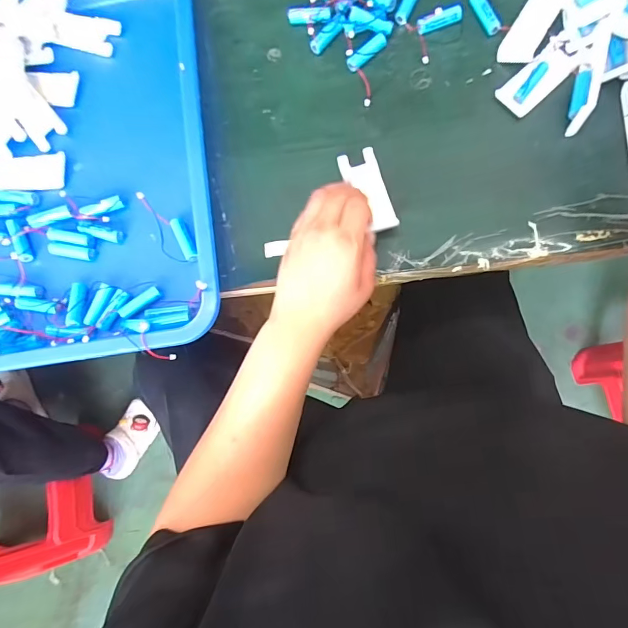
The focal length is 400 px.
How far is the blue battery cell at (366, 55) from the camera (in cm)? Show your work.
Endpoints: (347, 67), (385, 37)
Actual span ≈ 5.5 cm
Span in the image = sqrt((385 - 347)^2 + (67 - 37)^2) = 48 px
Depth = focal length * actual span / span in the image = 400 * 5.5 / 48 = 45.8 cm
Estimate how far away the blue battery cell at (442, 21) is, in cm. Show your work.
Endpoints: (416, 26), (463, 10)
Actual span ≈ 5.6 cm
Span in the image = sqrt((463 - 416)^2 + (26 - 10)^2) = 50 px
Depth = focal length * actual span / span in the image = 400 * 5.6 / 50 = 44.8 cm
